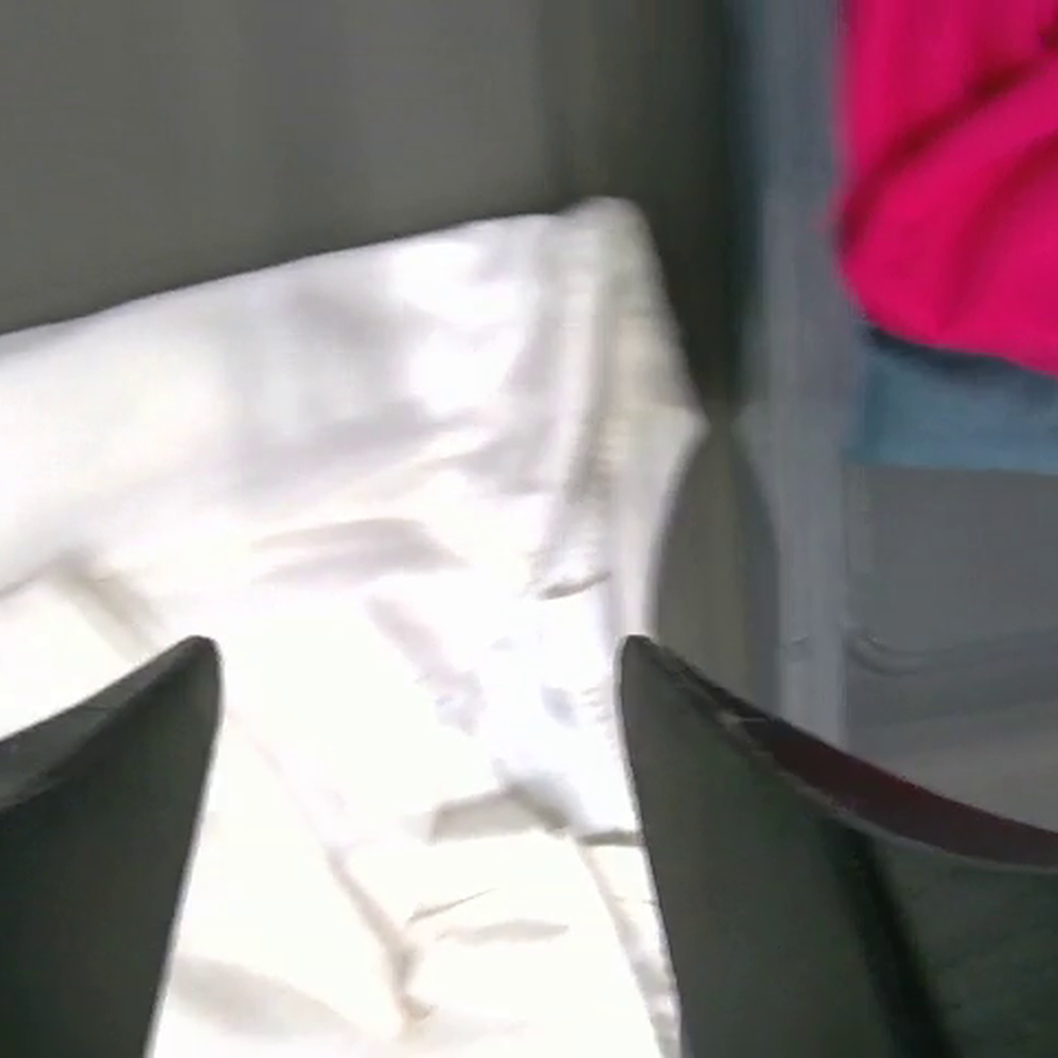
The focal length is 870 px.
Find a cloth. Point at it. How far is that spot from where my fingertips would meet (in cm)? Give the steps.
Where the fingertips would meet: pixel (416, 653), depth ≈ 14.9 cm
Cloth: pixel (940, 408), depth ≈ 24.9 cm
Forward = object depth − fingertip depth = 24.9 − 14.9 = 10.0 cm
Right of the fingertips ≈ 15.0 cm
Down from the fingertips ≈ -5.7 cm
Distance = √(forward² + right² + down²) = √(10.0² + 15.0² + (-5.7)²) = 18.9 cm
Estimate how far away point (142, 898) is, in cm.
10.8
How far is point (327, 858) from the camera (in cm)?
27.3
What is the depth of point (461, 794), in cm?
27.4
